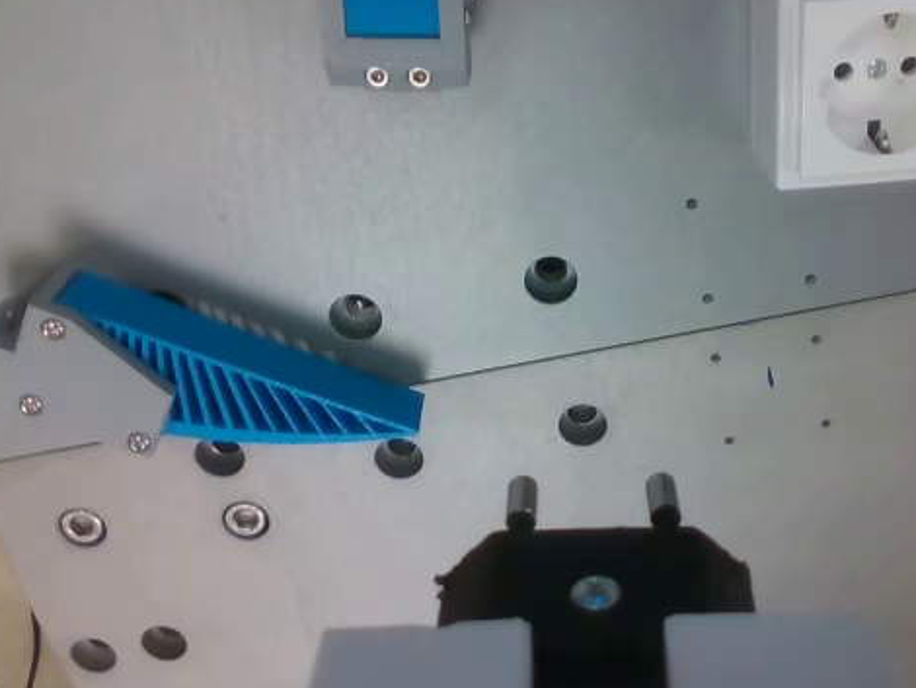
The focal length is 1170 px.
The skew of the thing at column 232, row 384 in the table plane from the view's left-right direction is 22 degrees.
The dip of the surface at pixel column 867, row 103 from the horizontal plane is 8 degrees.
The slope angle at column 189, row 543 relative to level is 0 degrees.
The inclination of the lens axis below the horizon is 61 degrees.
